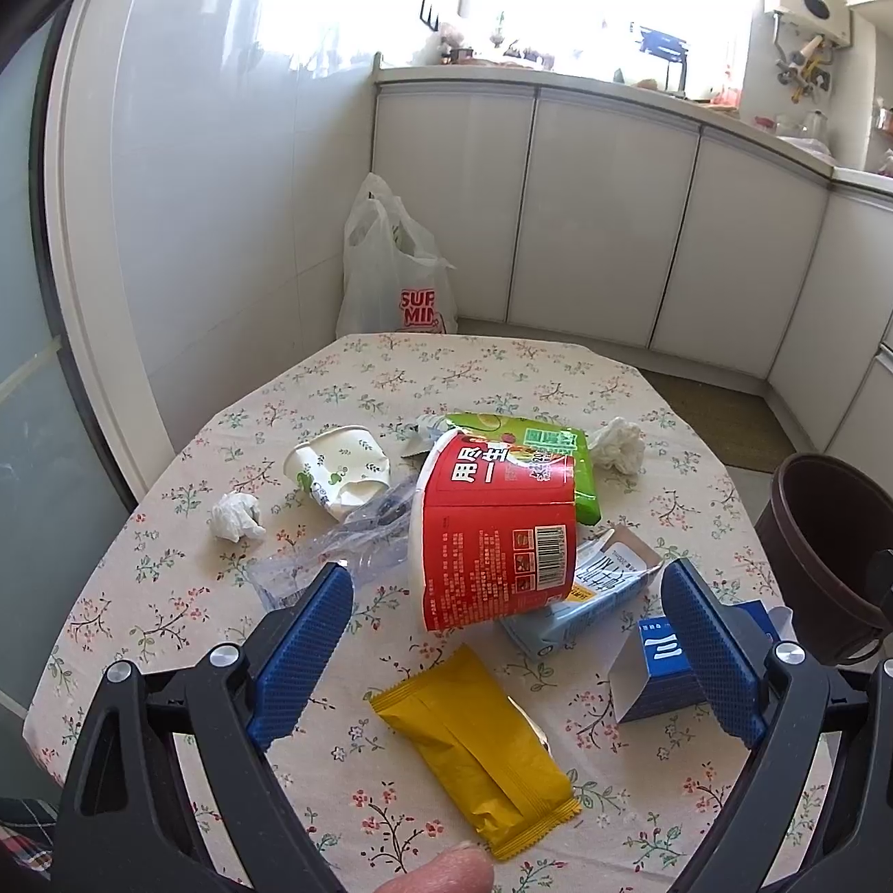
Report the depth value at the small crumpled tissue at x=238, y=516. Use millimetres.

285

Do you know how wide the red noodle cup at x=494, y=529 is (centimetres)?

8.7

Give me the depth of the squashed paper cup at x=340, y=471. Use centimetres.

33.7

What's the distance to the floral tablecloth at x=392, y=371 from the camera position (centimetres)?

52.6

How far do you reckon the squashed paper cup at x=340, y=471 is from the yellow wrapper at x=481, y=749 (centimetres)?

24.3

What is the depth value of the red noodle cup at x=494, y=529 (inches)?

8.5

